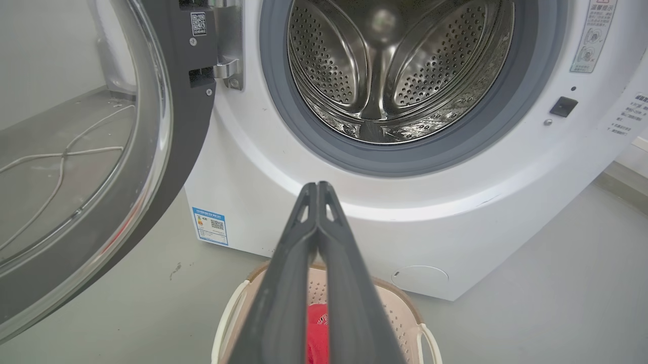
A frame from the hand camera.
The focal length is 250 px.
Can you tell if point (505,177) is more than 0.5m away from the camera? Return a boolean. false
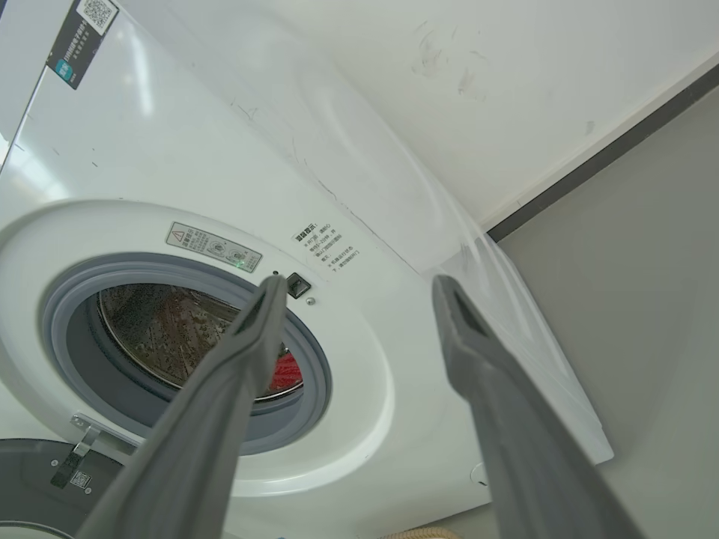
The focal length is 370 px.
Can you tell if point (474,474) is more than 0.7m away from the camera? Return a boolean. false
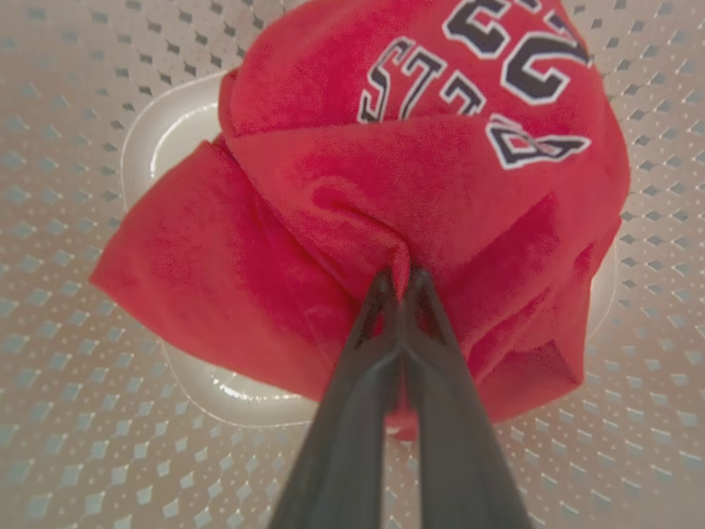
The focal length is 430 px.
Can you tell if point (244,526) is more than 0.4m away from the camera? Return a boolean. false
